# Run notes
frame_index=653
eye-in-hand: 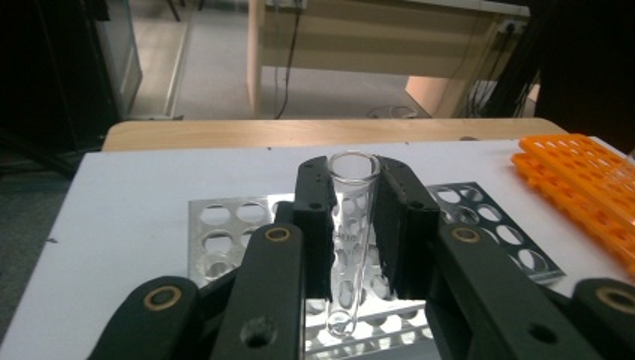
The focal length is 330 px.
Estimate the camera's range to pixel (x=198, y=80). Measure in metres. 2.03
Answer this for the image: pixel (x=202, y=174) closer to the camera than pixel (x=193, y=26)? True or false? true
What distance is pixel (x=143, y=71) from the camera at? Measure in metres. 2.03
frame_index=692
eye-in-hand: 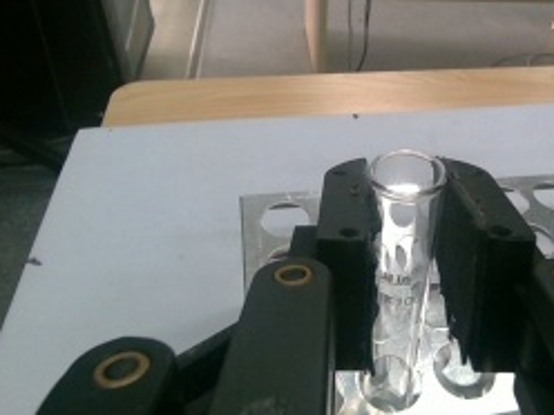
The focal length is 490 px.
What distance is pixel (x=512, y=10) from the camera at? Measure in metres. 2.14
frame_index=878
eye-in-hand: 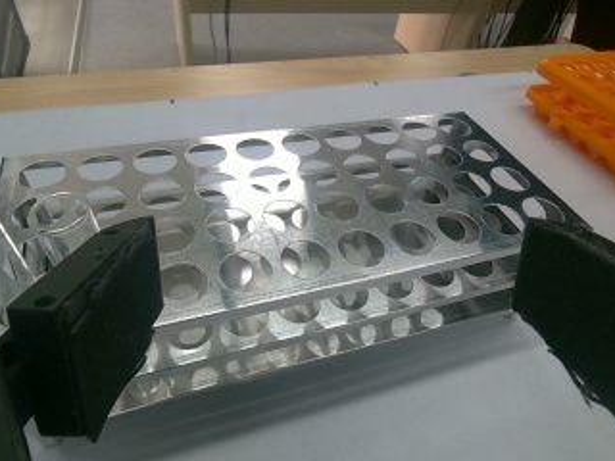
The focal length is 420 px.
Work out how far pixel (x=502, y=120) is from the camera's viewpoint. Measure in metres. 0.40
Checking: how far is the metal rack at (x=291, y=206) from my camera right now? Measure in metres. 0.18
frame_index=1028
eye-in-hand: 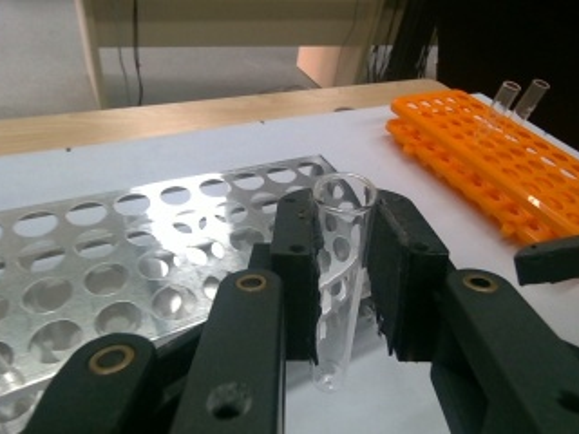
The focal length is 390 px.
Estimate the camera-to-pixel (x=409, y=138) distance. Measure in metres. 0.44
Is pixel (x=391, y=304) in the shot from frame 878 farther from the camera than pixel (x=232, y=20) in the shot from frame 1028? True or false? false
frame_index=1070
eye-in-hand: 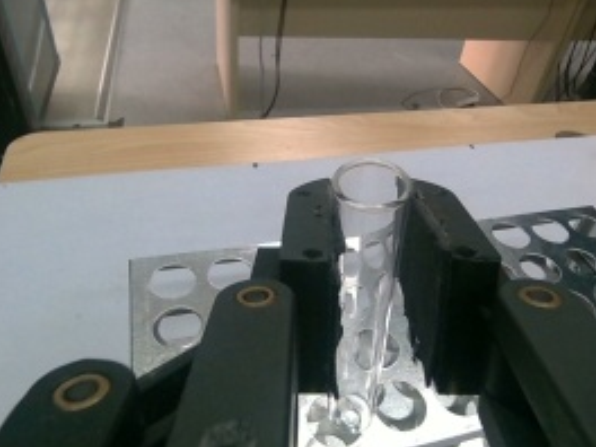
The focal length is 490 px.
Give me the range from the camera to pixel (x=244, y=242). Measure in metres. 0.33
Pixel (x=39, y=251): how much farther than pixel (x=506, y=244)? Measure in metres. 0.08
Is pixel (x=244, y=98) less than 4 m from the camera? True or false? true
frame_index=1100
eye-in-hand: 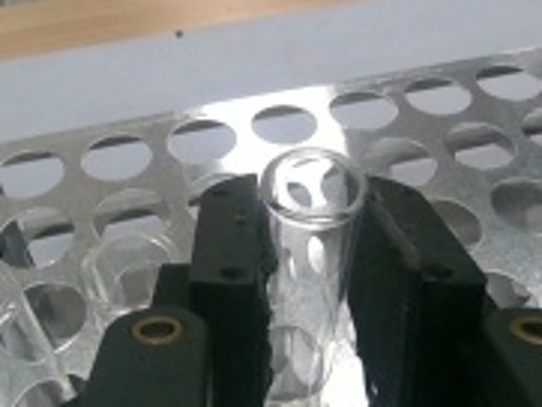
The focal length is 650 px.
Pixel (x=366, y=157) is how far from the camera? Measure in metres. 0.17
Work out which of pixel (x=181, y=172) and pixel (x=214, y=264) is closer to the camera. pixel (x=214, y=264)
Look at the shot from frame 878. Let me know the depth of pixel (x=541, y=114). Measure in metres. 0.41
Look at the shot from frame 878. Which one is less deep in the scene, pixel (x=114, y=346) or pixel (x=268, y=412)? pixel (x=114, y=346)
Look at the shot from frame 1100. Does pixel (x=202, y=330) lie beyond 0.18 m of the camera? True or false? false
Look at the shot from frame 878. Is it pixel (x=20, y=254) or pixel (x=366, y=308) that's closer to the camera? pixel (x=20, y=254)
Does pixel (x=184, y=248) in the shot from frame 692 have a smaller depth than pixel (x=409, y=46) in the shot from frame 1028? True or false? true
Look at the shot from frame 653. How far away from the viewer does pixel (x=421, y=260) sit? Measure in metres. 0.08
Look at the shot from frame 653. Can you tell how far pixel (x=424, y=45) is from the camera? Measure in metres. 1.52
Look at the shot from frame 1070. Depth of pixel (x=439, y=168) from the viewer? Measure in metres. 0.41
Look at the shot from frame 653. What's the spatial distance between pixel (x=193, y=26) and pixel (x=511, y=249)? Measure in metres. 3.24
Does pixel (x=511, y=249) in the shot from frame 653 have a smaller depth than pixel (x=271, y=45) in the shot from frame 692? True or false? true
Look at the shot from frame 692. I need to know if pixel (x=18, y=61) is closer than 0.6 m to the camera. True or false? false
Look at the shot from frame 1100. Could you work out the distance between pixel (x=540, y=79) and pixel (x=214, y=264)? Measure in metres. 0.15
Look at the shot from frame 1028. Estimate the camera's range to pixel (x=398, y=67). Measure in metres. 1.48
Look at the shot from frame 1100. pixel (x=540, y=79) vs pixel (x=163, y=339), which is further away pixel (x=540, y=79)
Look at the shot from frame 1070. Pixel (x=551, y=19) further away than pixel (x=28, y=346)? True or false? true
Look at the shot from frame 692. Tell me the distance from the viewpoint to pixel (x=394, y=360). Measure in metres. 0.11
